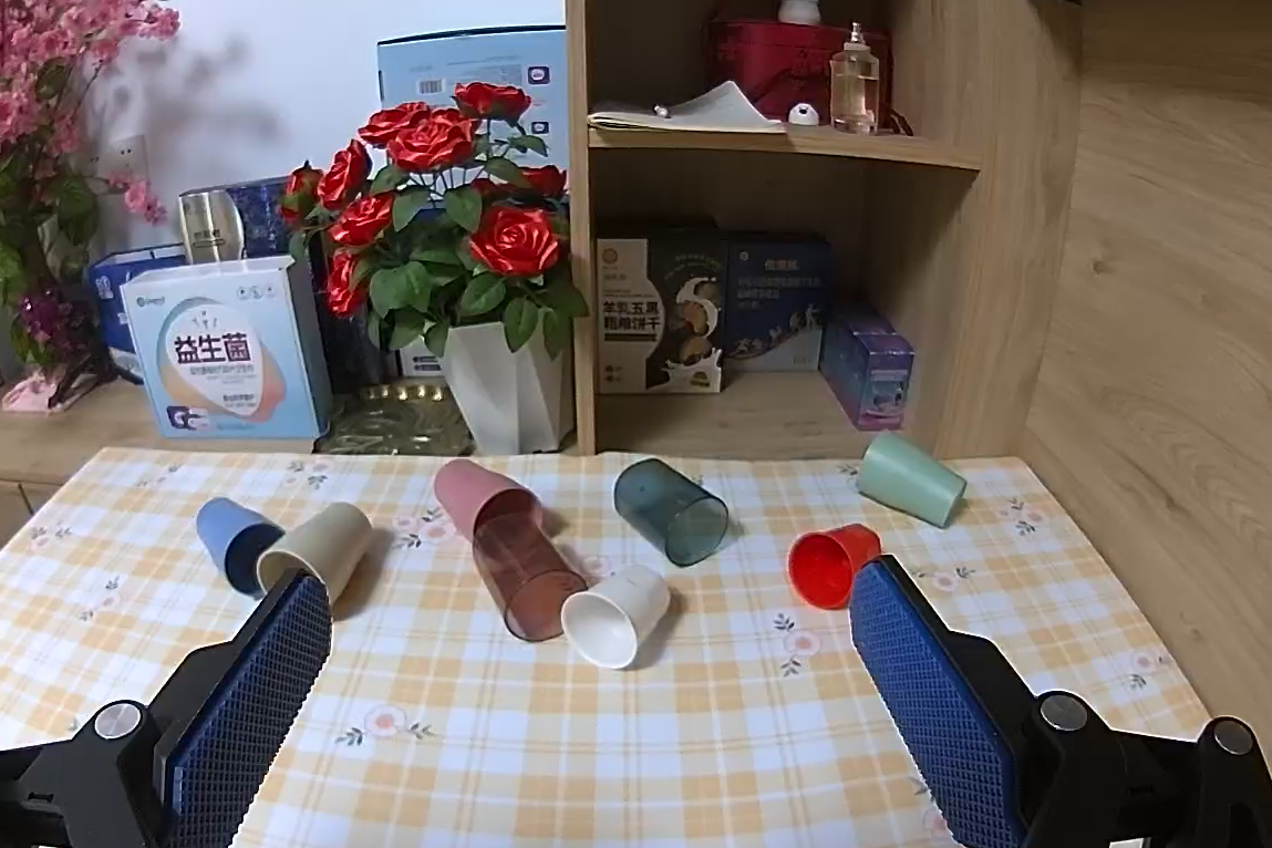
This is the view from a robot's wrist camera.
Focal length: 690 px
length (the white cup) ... 8.3 centimeters.
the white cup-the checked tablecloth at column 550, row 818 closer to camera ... The checked tablecloth.
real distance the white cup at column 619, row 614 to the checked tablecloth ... 16.0 centimeters.
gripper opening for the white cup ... 5.9 centimeters.
